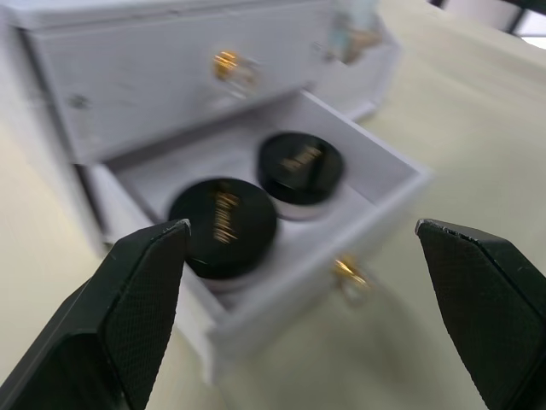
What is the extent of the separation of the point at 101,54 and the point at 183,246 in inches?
2.99

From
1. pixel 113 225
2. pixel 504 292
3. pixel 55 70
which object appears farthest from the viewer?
pixel 113 225

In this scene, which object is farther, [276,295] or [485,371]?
[276,295]

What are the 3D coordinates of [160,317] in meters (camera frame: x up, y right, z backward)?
(-0.026, -0.026, -0.077)

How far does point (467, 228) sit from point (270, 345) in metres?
0.113

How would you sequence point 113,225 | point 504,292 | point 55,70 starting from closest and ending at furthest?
1. point 504,292
2. point 55,70
3. point 113,225

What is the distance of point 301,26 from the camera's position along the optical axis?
0.587 feet

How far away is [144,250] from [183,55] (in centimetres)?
9.7

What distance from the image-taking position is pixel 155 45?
0.128 metres

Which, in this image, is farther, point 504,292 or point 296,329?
point 296,329

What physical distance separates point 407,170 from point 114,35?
0.518ft

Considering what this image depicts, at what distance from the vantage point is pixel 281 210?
0.188 meters

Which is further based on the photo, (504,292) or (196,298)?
(196,298)

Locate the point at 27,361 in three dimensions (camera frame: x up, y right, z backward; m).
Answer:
(-0.025, -0.038, -0.052)

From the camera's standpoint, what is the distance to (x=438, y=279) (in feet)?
0.296

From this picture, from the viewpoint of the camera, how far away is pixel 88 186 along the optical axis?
0.153 meters

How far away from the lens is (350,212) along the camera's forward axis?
0.686ft

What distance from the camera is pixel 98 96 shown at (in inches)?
4.83

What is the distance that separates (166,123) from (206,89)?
0.96 inches

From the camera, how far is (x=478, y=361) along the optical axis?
0.071 metres

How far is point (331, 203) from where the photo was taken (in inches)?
8.29

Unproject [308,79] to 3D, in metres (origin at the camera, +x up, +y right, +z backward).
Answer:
(0.076, 0.022, -0.207)

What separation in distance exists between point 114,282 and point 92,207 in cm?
11.2
